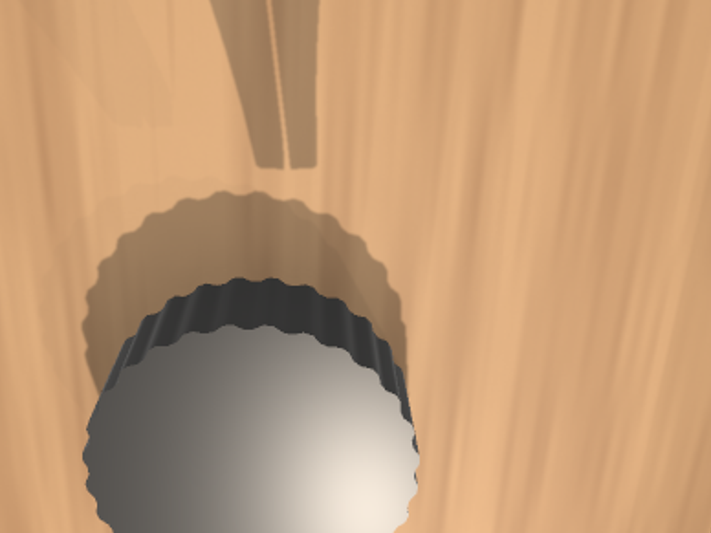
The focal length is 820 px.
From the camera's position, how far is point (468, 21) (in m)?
0.130

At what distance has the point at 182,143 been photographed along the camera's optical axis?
13.6 cm

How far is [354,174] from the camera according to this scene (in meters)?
0.139

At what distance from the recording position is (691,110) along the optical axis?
0.138 meters

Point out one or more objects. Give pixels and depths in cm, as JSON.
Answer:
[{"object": "tray", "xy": [356, 121], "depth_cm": 13.6}, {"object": "cap", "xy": [253, 440], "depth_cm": 13.8}]

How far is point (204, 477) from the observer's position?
5.56 inches

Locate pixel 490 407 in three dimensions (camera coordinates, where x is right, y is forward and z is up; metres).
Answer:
(0.026, 0.160, -0.027)

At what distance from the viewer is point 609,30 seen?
0.132 m

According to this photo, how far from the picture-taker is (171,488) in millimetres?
142

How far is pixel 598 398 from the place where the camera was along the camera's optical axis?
0.160 meters

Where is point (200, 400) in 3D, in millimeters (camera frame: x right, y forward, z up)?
(-26, 135, -22)
